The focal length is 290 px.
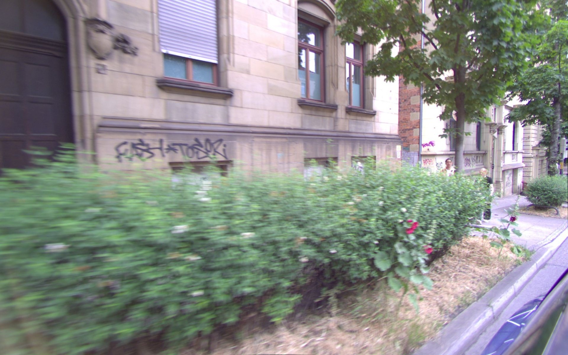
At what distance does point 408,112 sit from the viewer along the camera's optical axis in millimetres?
11858

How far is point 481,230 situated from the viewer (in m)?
6.92

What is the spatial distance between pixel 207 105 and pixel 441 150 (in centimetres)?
959

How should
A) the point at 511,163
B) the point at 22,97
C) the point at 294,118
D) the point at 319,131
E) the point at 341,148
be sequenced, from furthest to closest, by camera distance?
the point at 511,163
the point at 341,148
the point at 319,131
the point at 294,118
the point at 22,97

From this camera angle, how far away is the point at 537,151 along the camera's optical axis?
22.8 meters

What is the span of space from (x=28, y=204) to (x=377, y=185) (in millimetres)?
2519

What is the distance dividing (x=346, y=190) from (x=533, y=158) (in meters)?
27.6

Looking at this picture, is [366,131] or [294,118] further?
[366,131]

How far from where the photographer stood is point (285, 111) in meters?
6.16

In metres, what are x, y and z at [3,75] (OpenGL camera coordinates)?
(-3.44, 1.18, -3.65)

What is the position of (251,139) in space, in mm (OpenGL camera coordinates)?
(-541, 621, -5498)

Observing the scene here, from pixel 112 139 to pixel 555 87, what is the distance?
1430 centimetres

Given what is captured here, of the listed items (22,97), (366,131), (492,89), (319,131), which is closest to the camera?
(22,97)

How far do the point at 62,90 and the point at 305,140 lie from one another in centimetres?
427

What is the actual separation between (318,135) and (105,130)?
4.21 m

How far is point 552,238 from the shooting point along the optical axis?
259 inches

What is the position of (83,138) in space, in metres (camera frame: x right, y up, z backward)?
(-2.64, 0.47, -3.95)

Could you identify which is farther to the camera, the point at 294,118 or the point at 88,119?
the point at 294,118

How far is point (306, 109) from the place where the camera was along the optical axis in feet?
21.4

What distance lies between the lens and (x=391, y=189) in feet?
9.04

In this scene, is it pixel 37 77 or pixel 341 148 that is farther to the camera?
pixel 341 148

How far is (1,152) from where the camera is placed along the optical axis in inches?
145

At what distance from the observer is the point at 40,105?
12.8 ft
